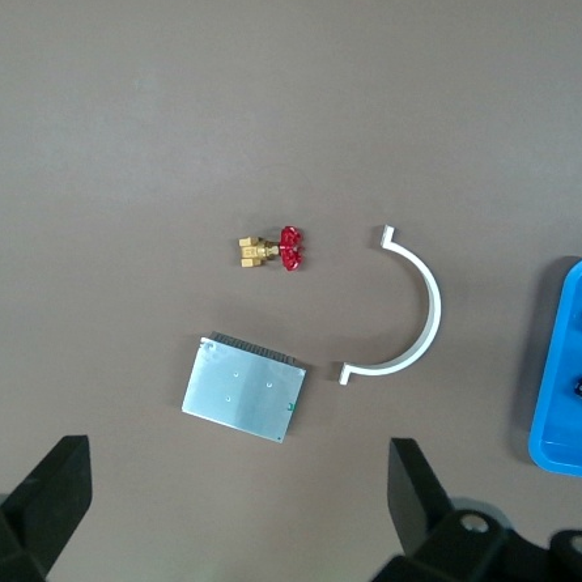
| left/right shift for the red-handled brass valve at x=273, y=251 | Right 1.3cm. |
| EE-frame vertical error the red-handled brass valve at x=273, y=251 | Up 5.0cm. |
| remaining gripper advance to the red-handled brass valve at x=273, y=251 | 43.6cm. |
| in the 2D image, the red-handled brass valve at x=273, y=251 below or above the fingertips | Above. |
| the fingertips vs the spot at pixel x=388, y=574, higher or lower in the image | Higher. |
